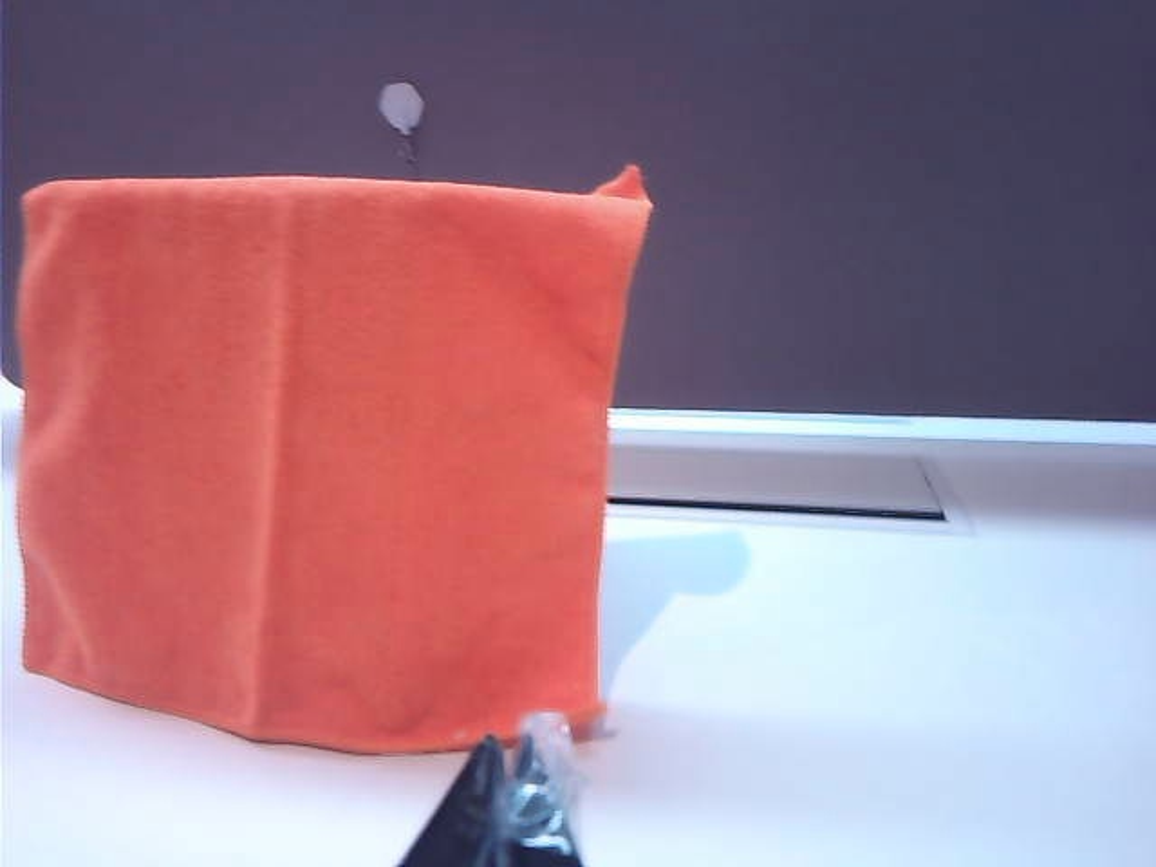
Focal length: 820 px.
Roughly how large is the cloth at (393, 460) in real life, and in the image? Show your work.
Actual size ≈ 28.2 cm
Opposite edges: (18, 460), (605, 460)
Apparent size = 605 - 18 = 587 px
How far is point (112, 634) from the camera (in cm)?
38.5
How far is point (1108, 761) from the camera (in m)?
0.332
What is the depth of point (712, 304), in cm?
61.5
